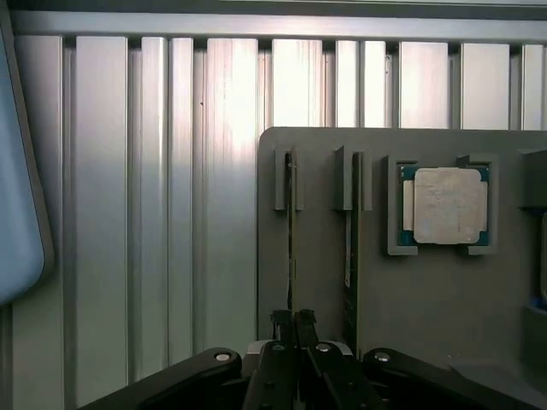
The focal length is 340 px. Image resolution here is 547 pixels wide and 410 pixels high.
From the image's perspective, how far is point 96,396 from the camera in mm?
205

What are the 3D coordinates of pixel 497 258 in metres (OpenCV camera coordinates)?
(0.137, 0.030, 0.203)

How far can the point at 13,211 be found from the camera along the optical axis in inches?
6.69

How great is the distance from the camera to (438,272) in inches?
7.96

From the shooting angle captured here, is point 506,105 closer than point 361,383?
No

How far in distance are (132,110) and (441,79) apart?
0.194 meters

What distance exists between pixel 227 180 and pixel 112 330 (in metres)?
0.116

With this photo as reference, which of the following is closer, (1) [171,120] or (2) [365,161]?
(2) [365,161]

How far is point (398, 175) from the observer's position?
0.627 ft

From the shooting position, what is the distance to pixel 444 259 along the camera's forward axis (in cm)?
20.2

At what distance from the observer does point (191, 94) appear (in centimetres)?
20.7

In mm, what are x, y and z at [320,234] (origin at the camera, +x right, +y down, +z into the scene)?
(28, 15, 201)

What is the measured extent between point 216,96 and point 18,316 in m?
0.182

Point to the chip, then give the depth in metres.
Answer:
(446,205), 0.189 metres

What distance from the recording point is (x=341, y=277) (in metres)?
0.201

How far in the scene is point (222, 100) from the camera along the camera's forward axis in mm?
207

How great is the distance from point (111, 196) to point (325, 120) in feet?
0.457

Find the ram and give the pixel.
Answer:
[292,231]
